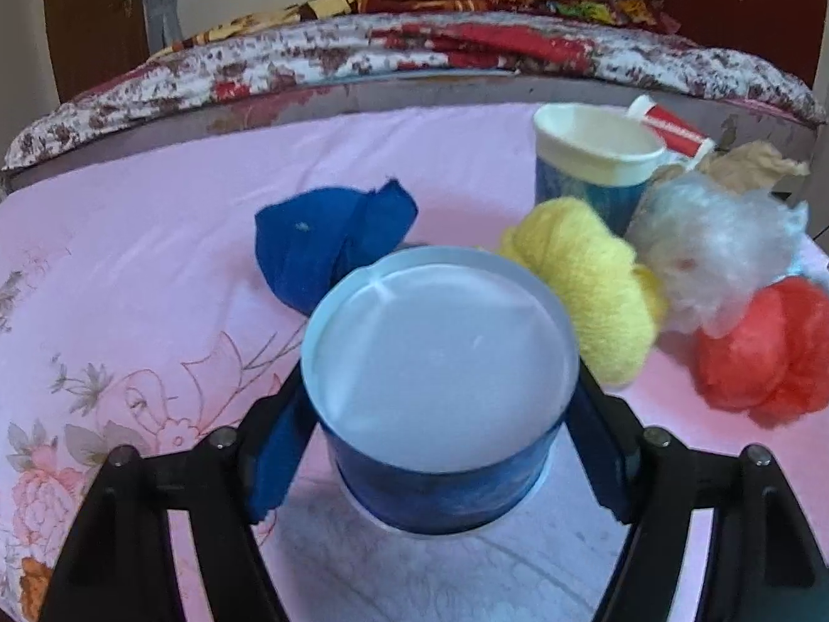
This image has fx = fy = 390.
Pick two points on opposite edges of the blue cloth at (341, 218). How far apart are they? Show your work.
Physical span ≈ 8.5 cm
Edges: (265, 277), (392, 180)
Apparent span = √((392 - 265)² + (277 - 180)²) = 160 px
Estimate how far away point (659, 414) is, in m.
0.143
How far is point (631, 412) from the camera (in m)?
0.077
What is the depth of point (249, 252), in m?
0.236
